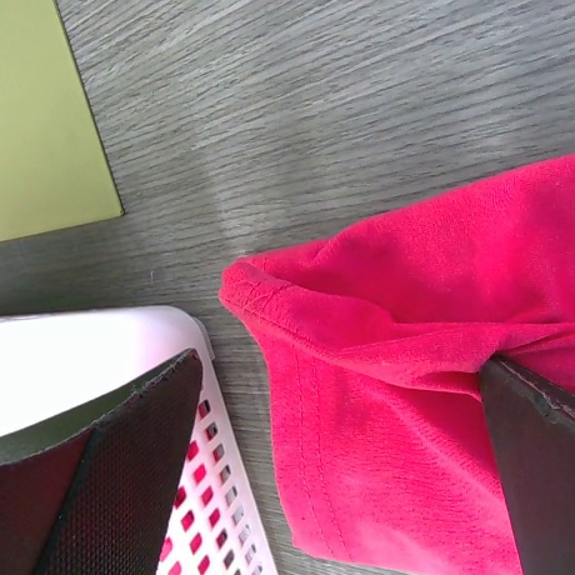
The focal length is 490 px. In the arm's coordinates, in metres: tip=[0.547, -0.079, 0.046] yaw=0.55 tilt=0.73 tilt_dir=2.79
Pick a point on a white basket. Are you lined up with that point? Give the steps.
White basket: pixel (214, 555)
Spot straight below the gripper: (345, 362)
Offset right in the image ≈ -0.053 m
Offset up in the image ≈ -0.092 m
Image right, in the arm's axes = (cos(yaw), sin(yaw)) = (cos(0.55), sin(0.55)) = (0.853, 0.523)
Image up, in the arm's axes = (-sin(yaw), cos(yaw)) = (-0.523, 0.853)
Move = offset right * image right + offset up * image up = -0.053 * (0.853, 0.523) + (-0.092) * (-0.523, 0.853) = (0.003, -0.106) m
Goal = tip + move = (0.547, -0.079) + (0.003, -0.106) = (0.550, -0.185) m
Length of the move = sqrt(0.003^2 + (-0.106)^2) = 0.106 m
Lined up (within 0.02 m)? 0.106 >= 0.02, so no
